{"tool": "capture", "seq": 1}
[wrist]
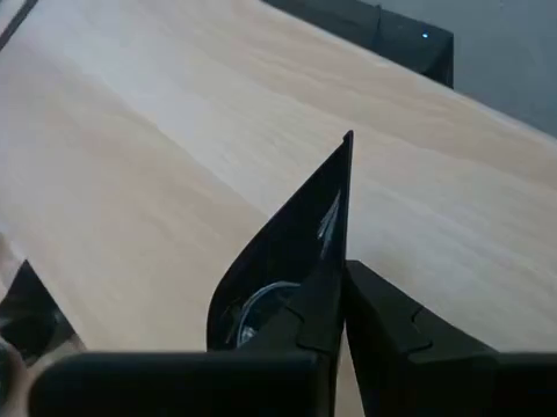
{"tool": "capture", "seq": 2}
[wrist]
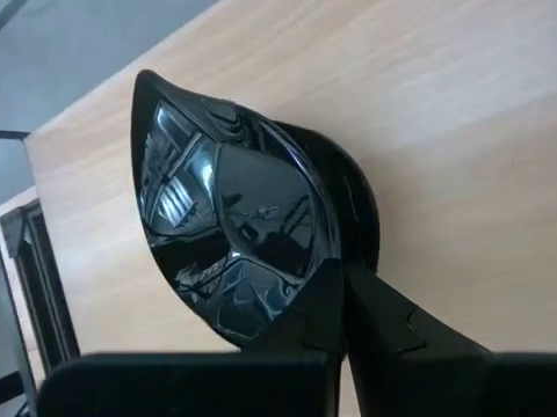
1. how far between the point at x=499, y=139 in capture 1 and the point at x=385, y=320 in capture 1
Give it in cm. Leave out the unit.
10.4
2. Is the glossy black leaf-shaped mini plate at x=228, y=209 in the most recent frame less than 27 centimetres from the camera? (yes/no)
Yes
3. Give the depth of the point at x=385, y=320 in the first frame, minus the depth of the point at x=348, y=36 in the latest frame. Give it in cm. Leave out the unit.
-7.0
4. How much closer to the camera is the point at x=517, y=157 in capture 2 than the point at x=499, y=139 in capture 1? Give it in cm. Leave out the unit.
2.3
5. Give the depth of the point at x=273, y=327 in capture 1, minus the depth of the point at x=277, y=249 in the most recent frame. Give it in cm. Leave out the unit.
-6.3
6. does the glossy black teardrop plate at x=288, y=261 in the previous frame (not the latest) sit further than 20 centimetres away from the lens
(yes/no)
No
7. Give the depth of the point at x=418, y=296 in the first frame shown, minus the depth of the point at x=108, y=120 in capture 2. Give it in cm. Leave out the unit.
-8.3
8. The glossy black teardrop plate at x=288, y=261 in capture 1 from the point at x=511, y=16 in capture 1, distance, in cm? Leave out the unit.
128.8
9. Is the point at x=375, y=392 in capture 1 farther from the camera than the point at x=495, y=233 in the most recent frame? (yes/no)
No
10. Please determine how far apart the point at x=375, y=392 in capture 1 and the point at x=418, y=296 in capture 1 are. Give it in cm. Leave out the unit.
6.8
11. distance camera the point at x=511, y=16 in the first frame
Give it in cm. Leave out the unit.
104.3
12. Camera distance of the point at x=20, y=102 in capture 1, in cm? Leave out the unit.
27.6
